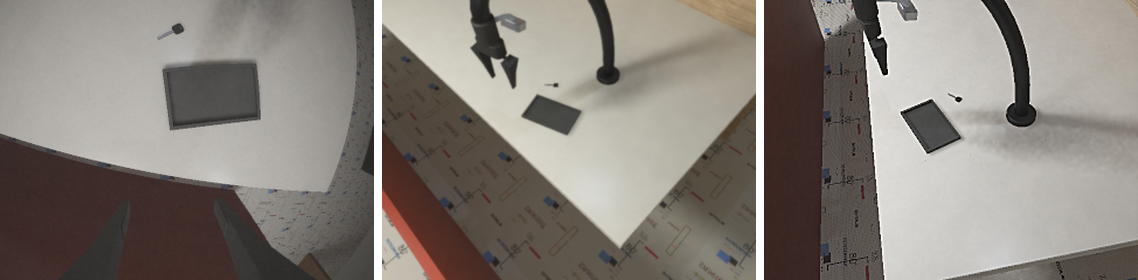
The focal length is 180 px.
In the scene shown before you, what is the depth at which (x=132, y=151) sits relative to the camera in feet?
1.088

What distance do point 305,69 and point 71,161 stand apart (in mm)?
1184

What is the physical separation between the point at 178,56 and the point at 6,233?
0.718 meters

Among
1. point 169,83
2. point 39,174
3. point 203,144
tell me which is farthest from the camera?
point 39,174

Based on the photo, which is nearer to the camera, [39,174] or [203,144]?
[203,144]

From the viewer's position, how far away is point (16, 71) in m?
0.247

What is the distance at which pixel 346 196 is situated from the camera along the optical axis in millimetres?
1427

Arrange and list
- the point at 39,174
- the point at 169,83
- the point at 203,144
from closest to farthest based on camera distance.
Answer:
the point at 169,83, the point at 203,144, the point at 39,174

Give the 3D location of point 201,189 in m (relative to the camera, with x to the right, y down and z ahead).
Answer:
(0.091, 0.294, 1.051)

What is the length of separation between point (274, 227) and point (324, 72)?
1389mm

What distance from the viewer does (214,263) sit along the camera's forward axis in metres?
0.514

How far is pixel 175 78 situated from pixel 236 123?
0.145 m

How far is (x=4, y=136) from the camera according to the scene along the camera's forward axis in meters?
0.820

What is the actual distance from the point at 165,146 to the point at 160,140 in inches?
0.61

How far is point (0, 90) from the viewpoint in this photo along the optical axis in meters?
0.247

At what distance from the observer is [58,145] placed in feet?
1.007

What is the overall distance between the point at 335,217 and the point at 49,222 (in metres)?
2.583

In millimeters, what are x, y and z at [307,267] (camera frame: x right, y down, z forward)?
(1557, 1552, 1475)

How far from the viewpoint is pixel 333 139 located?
39.7 cm

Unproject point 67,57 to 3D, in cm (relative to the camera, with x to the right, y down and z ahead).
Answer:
(-22.9, -16.1, 26.6)

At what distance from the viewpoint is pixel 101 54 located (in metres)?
0.277
